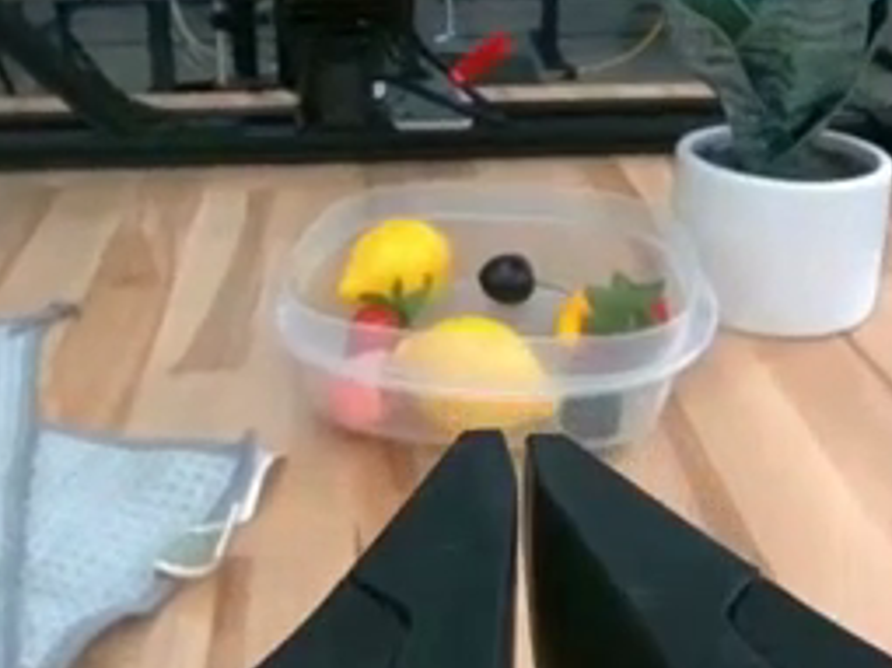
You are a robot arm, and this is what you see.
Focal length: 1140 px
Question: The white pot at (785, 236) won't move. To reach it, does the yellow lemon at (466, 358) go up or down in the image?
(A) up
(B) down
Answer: A

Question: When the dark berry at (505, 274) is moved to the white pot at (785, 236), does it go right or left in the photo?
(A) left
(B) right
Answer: B

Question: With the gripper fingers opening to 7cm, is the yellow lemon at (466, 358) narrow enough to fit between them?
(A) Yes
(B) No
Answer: A

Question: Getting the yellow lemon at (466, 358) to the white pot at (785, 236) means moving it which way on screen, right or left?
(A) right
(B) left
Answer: A

